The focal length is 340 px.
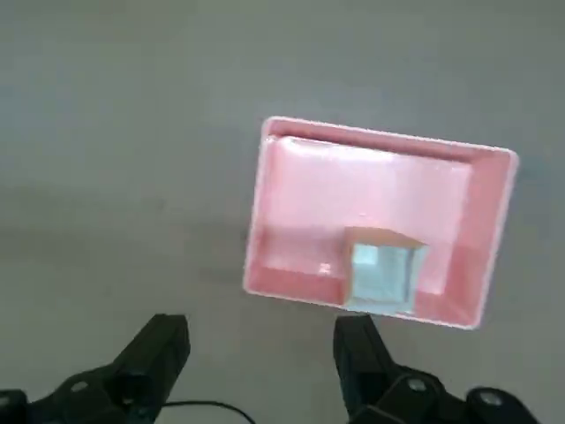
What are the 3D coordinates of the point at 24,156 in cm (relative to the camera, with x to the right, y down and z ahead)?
(-44.6, -10.1, 57.8)

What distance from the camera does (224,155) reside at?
21.73 inches

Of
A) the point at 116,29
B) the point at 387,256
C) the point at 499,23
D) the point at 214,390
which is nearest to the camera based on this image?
the point at 387,256

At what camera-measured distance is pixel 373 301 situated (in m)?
0.437

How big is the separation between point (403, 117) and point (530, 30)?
0.214 m

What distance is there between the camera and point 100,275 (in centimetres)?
59.5

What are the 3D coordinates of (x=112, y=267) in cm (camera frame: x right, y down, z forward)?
(-30.0, 9.0, 59.1)

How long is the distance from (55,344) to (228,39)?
0.614m

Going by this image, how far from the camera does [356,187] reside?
54.1 centimetres

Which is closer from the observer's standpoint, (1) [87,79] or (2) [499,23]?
(2) [499,23]

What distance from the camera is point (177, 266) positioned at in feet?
1.908

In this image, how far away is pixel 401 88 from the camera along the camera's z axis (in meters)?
0.518

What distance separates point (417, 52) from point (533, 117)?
0.201 m

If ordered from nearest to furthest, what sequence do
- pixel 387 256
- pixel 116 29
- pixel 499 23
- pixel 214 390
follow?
pixel 387 256 < pixel 499 23 < pixel 116 29 < pixel 214 390

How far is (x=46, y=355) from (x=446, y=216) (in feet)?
2.441

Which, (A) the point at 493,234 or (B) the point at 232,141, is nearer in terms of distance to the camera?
(A) the point at 493,234

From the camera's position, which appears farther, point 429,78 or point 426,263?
point 426,263

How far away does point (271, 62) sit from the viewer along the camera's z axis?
527 mm

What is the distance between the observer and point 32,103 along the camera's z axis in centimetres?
56.6

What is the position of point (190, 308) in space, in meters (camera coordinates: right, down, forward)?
(-0.164, 0.161, 0.589)

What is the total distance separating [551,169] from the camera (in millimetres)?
516

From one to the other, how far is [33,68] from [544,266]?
88.4 centimetres

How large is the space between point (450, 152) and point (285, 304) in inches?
13.67
